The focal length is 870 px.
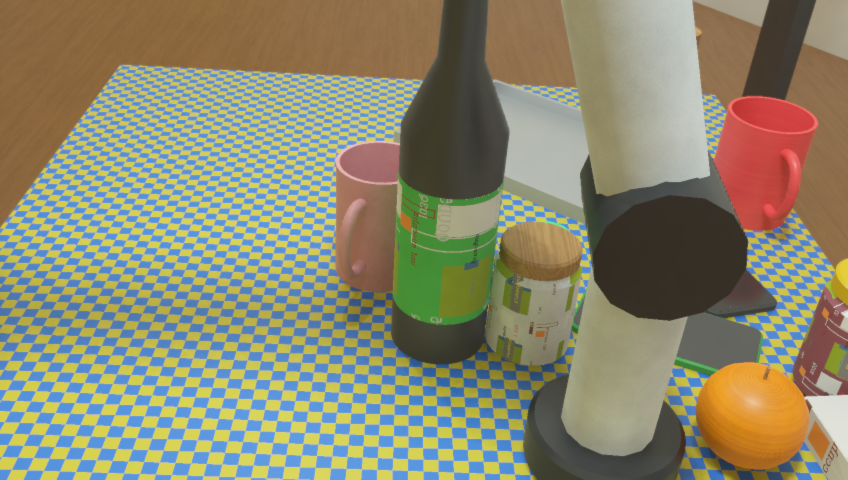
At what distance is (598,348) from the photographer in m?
0.52

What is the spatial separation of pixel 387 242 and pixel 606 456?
0.26 m

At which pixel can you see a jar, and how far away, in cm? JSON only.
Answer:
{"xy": [534, 293], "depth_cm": 63.2}

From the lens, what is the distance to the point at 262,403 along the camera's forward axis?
628 millimetres

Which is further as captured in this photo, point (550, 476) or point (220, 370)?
point (220, 370)

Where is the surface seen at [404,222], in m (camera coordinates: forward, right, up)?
(0.621, -0.014, 0.013)

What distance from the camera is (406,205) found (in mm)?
612

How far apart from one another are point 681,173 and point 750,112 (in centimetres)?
48.8

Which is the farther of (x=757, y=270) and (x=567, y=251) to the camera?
(x=757, y=270)

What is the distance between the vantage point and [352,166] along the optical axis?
74.7cm

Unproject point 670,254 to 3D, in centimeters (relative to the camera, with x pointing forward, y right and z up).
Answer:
(45.6, 13.0, -0.8)

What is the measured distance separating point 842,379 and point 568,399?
221 millimetres

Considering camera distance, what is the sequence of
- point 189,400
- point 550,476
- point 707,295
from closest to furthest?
point 707,295 → point 550,476 → point 189,400

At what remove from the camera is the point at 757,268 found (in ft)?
2.66

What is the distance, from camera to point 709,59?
3132 mm

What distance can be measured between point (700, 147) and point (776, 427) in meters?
0.22

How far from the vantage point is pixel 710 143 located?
102.3 centimetres

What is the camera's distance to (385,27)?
3.21 meters
